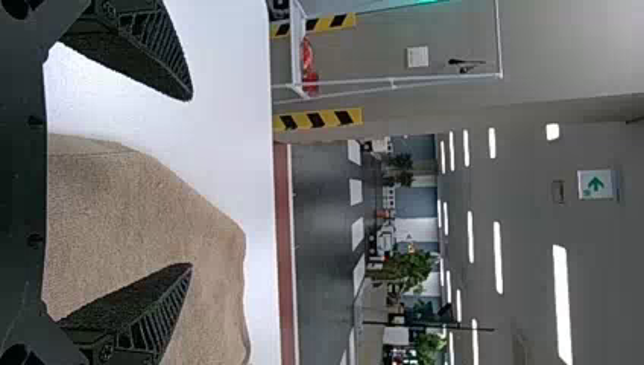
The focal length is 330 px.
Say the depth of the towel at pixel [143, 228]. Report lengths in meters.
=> 0.285 m, roughly.
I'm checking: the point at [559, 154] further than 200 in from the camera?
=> no
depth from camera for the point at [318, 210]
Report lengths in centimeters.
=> Estimated at 414.0 cm.
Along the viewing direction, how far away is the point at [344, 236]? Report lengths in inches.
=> Estimated at 226.2 in.
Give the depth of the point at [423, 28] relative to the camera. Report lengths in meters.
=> Close to 2.035 m.
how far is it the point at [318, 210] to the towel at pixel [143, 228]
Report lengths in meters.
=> Approximately 3.870 m.
